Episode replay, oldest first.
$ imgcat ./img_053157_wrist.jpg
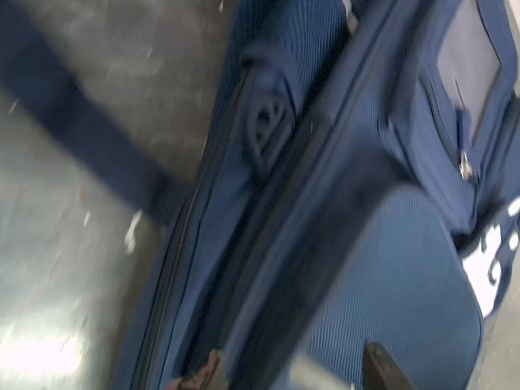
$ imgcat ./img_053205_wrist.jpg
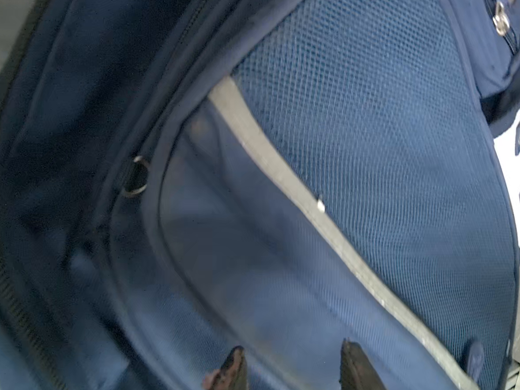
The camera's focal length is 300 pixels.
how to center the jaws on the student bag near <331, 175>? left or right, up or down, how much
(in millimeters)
right 15, then up 45
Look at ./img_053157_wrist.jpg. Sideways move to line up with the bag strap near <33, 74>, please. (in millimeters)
left 108
